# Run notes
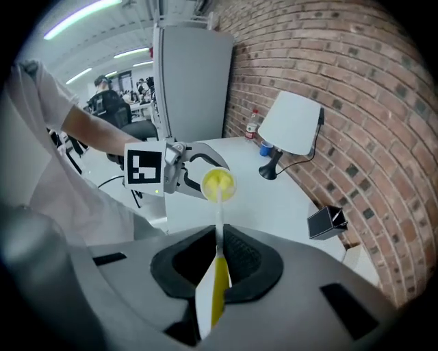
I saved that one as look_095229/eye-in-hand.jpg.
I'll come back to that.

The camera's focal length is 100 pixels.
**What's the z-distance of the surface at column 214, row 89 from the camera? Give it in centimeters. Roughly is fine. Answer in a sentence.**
In camera coordinates, the surface at column 214, row 89 has a depth of 69 cm.

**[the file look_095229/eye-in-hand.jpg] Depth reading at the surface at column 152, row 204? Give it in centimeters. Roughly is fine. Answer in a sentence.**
Relative to the camera, the surface at column 152, row 204 sits at a depth of 108 cm.

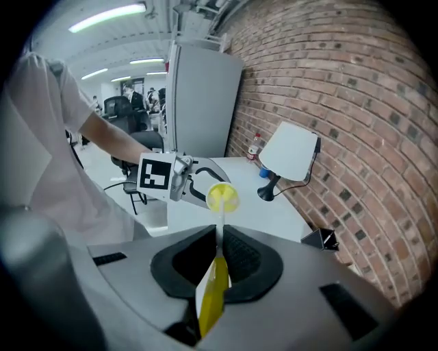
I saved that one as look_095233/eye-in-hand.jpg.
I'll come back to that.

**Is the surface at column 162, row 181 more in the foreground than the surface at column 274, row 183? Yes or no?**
yes

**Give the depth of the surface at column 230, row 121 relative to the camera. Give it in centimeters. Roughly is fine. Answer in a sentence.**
The scene depth at the surface at column 230, row 121 is 90 cm.

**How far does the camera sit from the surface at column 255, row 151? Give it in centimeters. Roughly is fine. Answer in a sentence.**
The camera sees the surface at column 255, row 151 at a depth of 68 cm.

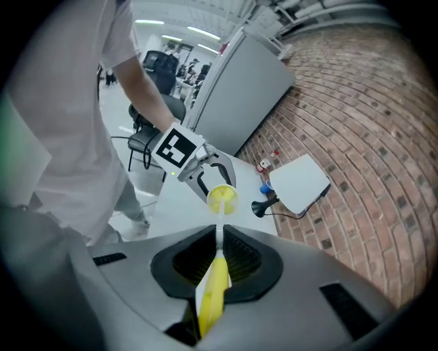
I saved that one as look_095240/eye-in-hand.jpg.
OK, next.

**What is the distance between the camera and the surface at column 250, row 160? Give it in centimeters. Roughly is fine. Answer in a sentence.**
From where the picture was taken, the surface at column 250, row 160 is about 94 cm away.

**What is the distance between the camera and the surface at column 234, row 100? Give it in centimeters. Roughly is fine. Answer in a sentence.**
The estimated depth of the surface at column 234, row 100 from the camera is 69 cm.

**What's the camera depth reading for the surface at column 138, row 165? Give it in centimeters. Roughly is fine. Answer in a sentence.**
The z-distance from the camera to the surface at column 138, row 165 is 108 cm.

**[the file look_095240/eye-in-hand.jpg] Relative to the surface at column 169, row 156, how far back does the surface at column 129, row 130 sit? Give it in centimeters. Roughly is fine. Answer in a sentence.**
The extra depth of the surface at column 129, row 130 over the surface at column 169, row 156 is 119 cm.

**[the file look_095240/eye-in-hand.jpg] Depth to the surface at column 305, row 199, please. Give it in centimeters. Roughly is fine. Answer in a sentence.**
The distance between the lens and the surface at column 305, row 199 is 30 cm.

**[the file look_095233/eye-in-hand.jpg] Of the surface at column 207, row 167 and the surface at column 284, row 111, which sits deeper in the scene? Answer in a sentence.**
Out of the surface at column 207, row 167 and the surface at column 284, row 111, the one further from the camera is the surface at column 284, row 111.

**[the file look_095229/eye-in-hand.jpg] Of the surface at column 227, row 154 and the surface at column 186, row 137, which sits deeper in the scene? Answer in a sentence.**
Between the surface at column 186, row 137 and the surface at column 227, row 154, the one that lies farther from the camera is the surface at column 186, row 137.

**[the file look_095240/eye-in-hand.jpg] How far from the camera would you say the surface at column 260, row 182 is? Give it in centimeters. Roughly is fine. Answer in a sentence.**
From the lens, the surface at column 260, row 182 is about 71 cm away.

